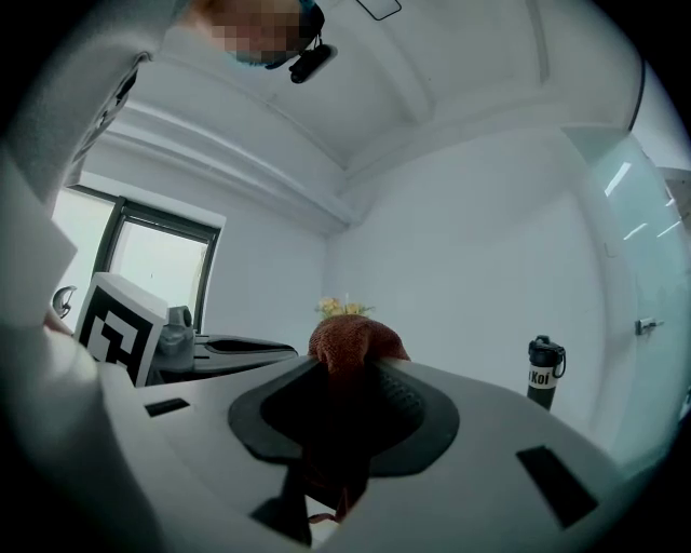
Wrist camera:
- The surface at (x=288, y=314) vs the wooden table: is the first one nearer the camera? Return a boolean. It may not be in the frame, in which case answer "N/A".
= N/A
